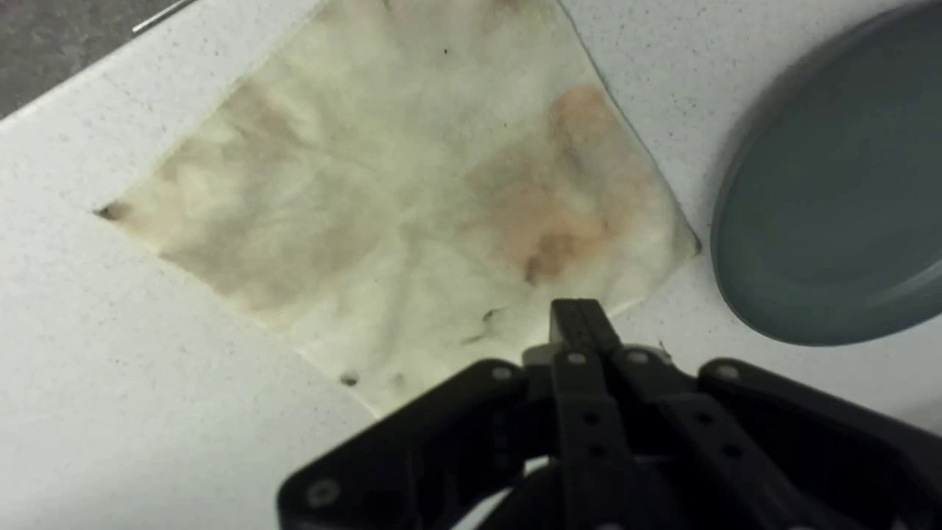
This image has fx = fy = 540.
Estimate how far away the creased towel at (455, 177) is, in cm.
37.3
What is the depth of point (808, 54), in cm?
32.3
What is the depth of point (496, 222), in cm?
36.6
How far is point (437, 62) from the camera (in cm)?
30.5
